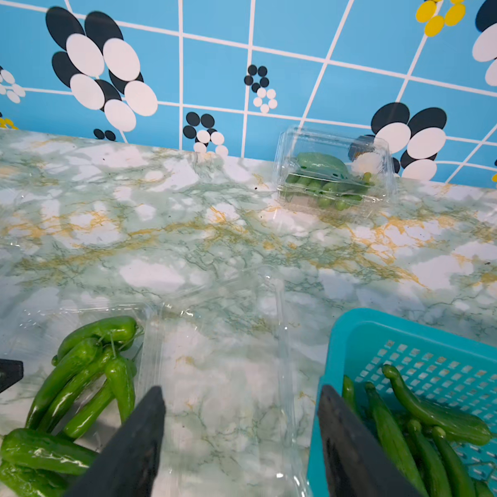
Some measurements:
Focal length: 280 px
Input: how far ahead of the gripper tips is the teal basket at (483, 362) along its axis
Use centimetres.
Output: 8 centimetres
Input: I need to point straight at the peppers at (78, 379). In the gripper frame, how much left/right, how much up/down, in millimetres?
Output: 136 millimetres to the left, 119 millimetres down
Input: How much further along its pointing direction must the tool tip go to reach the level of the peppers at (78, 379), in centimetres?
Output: 10 centimetres
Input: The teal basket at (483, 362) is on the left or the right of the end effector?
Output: right
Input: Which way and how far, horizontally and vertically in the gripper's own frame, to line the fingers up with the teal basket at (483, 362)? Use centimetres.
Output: 18 centimetres to the right, 7 centimetres down
